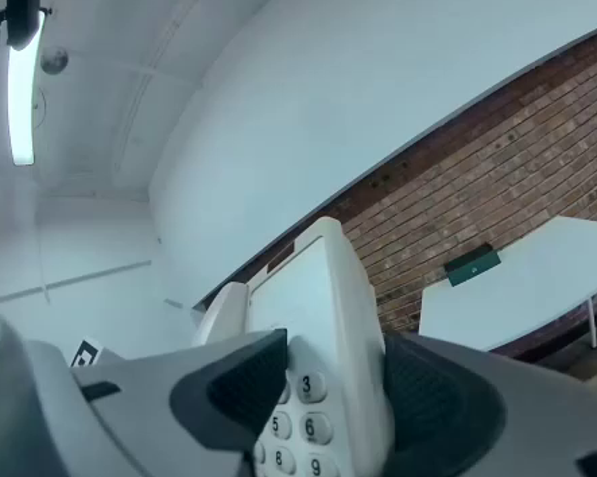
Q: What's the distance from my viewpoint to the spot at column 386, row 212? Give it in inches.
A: 40.3in.
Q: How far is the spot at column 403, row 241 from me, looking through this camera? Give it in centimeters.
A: 98.9cm.
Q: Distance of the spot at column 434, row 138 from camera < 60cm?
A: Nope.
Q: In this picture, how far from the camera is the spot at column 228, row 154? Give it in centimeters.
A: 144.7cm.
